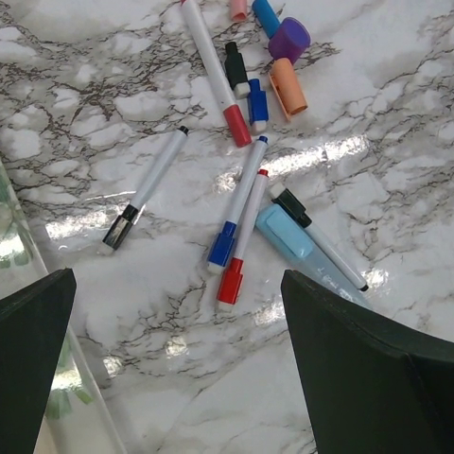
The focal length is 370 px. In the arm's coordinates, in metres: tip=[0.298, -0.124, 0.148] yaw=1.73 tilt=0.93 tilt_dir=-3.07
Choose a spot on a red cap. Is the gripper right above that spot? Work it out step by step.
Red cap: at (230, 282)
Going straight down, the gripper lands at: (164, 265)
Error right in the picture ≈ 0.048 m
Error up in the picture ≈ -0.013 m
Picture right, in the arm's axes = (cos(yaw), sin(yaw)) = (cos(1.73), sin(1.73)) = (-0.159, 0.987)
Picture up, in the arm's axes = (-sin(yaw), cos(yaw)) = (-0.987, -0.159)
Move = error right × picture right + error up × picture up = 0.048 × (-0.159, 0.987) + (-0.013) × (-0.987, -0.159) = (0.005, 0.049) m
New position = tip + move = (0.298, -0.124) + (0.005, 0.049) = (0.303, -0.075) m
Distance to move = √(0.005² + 0.049²) = 0.049 m
Lined up (within 0.02 m)? 0.049 ≥ 0.02, so no
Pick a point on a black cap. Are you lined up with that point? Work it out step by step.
Black cap: at (117, 233)
Going straight down, the gripper lands at: (164, 265)
Error right in the picture ≈ -0.034 m
Error up in the picture ≈ 0.024 m
Picture right, in the arm's axes = (cos(yaw), sin(yaw)) = (cos(1.73), sin(1.73)) = (-0.159, 0.987)
Picture up, in the arm's axes = (-sin(yaw), cos(yaw)) = (-0.987, -0.159)
Move = error right × picture right + error up × picture up = -0.034 × (-0.159, 0.987) + 0.024 × (-0.987, -0.159) = (-0.018, -0.037) m
New position = tip + move = (0.298, -0.124) + (-0.018, -0.037) = (0.280, -0.161) m
Distance to move = √((-0.018)² + (-0.037)²) = 0.041 m
Lined up (within 0.02 m)? 0.041 ≥ 0.02, so no
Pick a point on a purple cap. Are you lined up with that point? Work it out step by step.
Purple cap: at (289, 40)
Going straight down, the gripper lands at: (164, 265)
Error right in the picture ≈ 0.088 m
Error up in the picture ≈ 0.162 m
Picture right, in the arm's axes = (cos(yaw), sin(yaw)) = (cos(1.73), sin(1.73)) = (-0.159, 0.987)
Picture up, in the arm's axes = (-sin(yaw), cos(yaw)) = (-0.987, -0.159)
Move = error right × picture right + error up × picture up = 0.088 × (-0.159, 0.987) + 0.162 × (-0.987, -0.159) = (-0.174, 0.061) m
New position = tip + move = (0.298, -0.124) + (-0.174, 0.061) = (0.124, -0.063) m
Distance to move = √((-0.174)² + 0.061²) = 0.184 m
Lined up (within 0.02 m)? 0.184 ≥ 0.02, so no
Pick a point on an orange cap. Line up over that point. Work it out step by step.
Orange cap: at (288, 86)
Going straight down, the gripper lands at: (164, 265)
Error right in the picture ≈ 0.090 m
Error up in the picture ≈ 0.132 m
Picture right, in the arm's axes = (cos(yaw), sin(yaw)) = (cos(1.73), sin(1.73)) = (-0.159, 0.987)
Picture up, in the arm's axes = (-sin(yaw), cos(yaw)) = (-0.987, -0.159)
Move = error right × picture right + error up × picture up = 0.090 × (-0.159, 0.987) + 0.132 × (-0.987, -0.159) = (-0.145, 0.068) m
New position = tip + move = (0.298, -0.124) + (-0.145, 0.068) = (0.153, -0.056) m
Distance to move = √((-0.145)² + 0.068²) = 0.160 m
Lined up before moving (within 0.02 m)? 0.160 ≥ 0.02, so no
